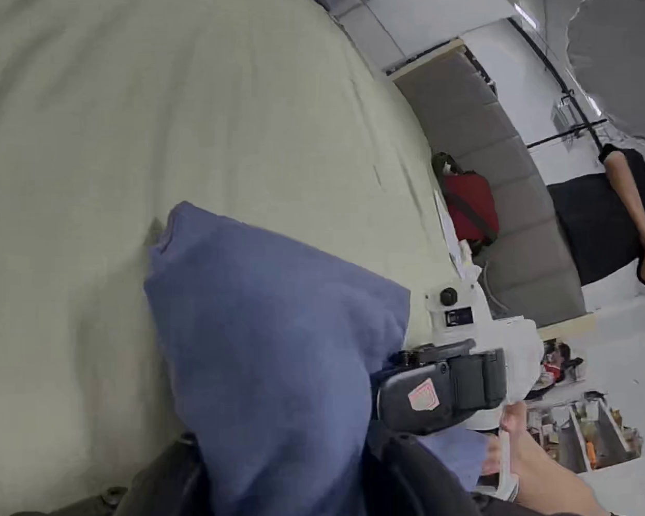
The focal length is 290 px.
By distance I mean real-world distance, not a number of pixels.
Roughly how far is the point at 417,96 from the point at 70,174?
1.267m

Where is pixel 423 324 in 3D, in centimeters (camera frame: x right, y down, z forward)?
(14.9, 9.4, 40.8)

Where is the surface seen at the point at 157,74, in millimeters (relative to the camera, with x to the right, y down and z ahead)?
(-111, -135, 162)

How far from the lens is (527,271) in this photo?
83.2 centimetres

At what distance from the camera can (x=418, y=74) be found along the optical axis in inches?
42.43

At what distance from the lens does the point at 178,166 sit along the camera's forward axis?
0.509ft

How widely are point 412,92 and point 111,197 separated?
4.166ft

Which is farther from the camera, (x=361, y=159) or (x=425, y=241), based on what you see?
(x=425, y=241)

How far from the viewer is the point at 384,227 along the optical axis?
0.394 m

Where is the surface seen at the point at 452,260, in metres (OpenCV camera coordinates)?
(0.338, 0.000, 0.721)

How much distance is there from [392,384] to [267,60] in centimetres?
35.8

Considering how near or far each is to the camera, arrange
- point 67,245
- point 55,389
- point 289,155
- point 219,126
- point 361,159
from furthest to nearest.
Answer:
point 361,159 → point 289,155 → point 219,126 → point 67,245 → point 55,389

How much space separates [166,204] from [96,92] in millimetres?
87

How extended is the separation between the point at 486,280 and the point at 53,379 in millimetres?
1056

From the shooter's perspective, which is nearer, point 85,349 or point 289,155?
point 85,349

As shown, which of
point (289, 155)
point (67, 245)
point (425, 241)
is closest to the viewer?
point (67, 245)

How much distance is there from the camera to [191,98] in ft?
0.597

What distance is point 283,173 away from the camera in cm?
24.0

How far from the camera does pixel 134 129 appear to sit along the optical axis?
0.137m

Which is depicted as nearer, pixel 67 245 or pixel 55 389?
pixel 55 389

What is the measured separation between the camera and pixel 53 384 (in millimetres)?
70

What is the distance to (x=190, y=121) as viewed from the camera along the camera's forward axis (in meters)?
0.174

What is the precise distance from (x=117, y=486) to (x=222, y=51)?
33.8 centimetres
